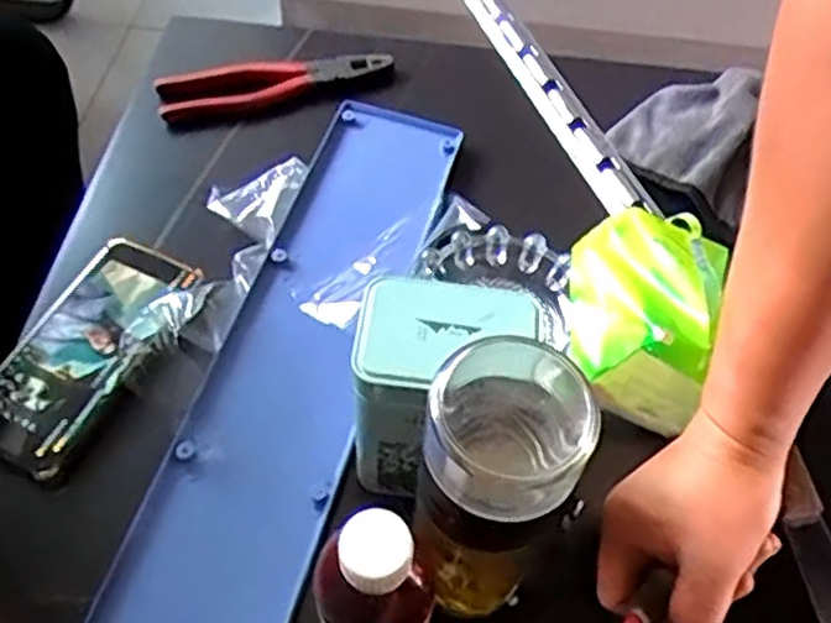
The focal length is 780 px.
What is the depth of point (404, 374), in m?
0.393
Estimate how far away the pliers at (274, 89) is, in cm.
68.1
